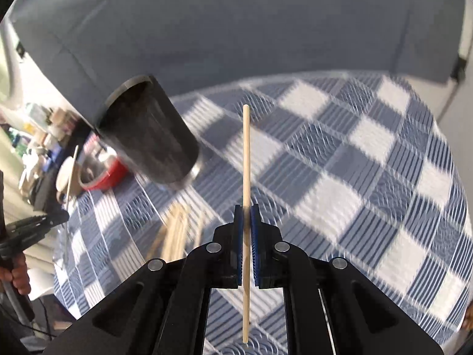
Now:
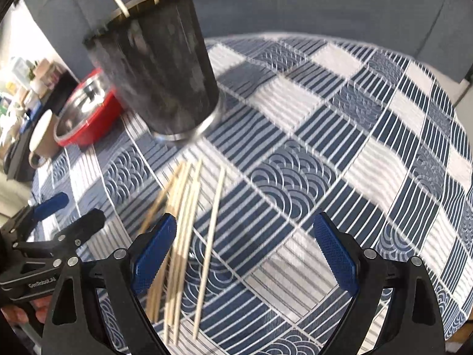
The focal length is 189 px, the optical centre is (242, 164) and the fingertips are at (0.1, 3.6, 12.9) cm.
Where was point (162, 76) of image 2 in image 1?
[148, 151]
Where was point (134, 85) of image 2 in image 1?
[130, 155]
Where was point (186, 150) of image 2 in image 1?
[178, 195]
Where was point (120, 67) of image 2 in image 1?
[118, 147]
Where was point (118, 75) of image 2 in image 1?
[117, 149]
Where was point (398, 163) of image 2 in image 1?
[353, 195]
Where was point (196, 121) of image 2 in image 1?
[183, 173]
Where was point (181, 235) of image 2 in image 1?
[177, 256]
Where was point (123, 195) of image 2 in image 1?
[137, 227]
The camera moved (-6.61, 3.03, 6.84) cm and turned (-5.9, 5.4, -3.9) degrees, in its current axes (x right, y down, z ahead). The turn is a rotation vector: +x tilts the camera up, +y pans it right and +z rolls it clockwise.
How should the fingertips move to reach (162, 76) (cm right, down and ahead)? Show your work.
In image 1: (148, 151)
Lens distortion: too large to triangulate
Depth by eye ≈ 13.5 cm
Right of the camera ≈ -6.7 cm
Down from the camera ≈ -7.4 cm
Offset = (right, down, depth) − fingertips = (-6.7, -7.4, 13.5) − (0.1, 3.6, 12.9) = (-6.8, -11.0, 0.6) cm
Between the fingers? no
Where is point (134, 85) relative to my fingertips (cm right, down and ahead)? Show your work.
In image 1: (130, 155)
Lens distortion: too large to triangulate
Depth by eye ≈ 13.1 cm
Right of the camera ≈ -9.2 cm
Down from the camera ≈ -6.7 cm
Offset = (right, down, depth) − fingertips = (-9.2, -6.7, 13.1) − (0.1, 3.6, 12.9) = (-9.3, -10.3, 0.2) cm
Between the fingers? no
